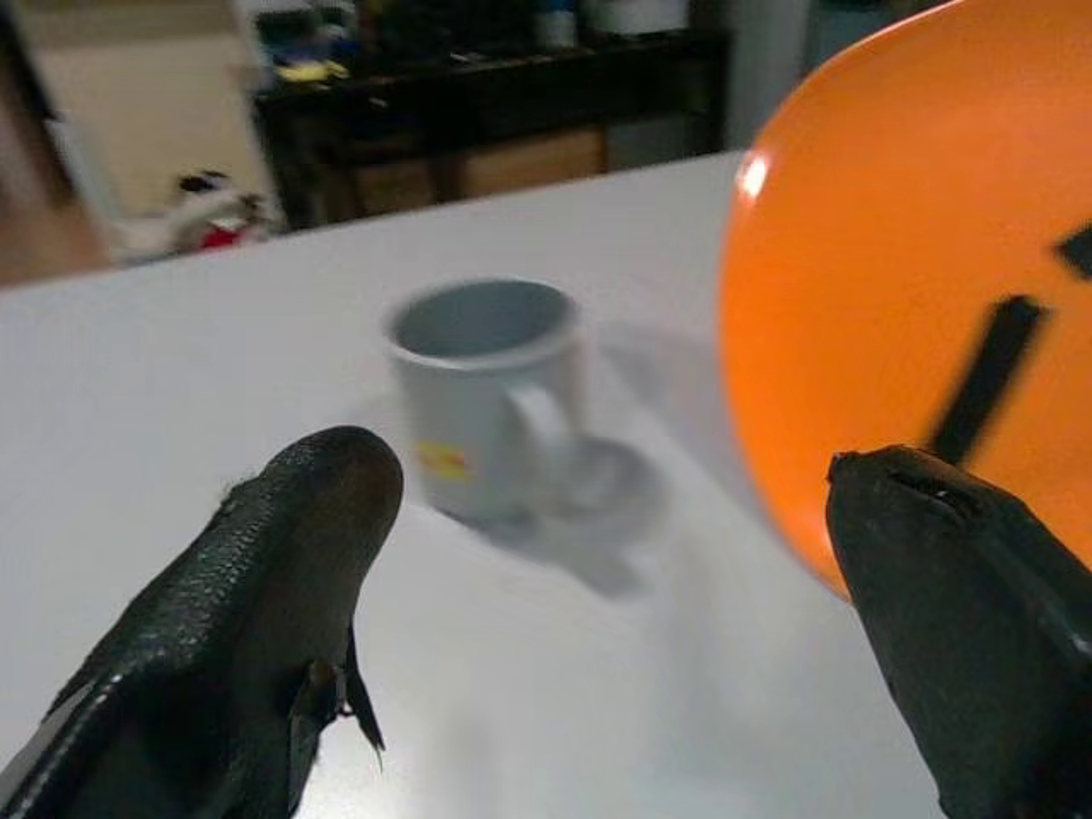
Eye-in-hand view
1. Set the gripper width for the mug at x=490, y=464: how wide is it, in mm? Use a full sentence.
For the mug at x=490, y=464, the width is 71 millimetres.
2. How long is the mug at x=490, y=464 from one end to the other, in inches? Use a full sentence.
Based on the photo, the length of the mug at x=490, y=464 is estimated at 4.3 inches.
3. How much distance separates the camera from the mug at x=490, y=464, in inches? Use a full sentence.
Relative to the camera, the mug at x=490, y=464 sits at a depth of 11.0 inches.
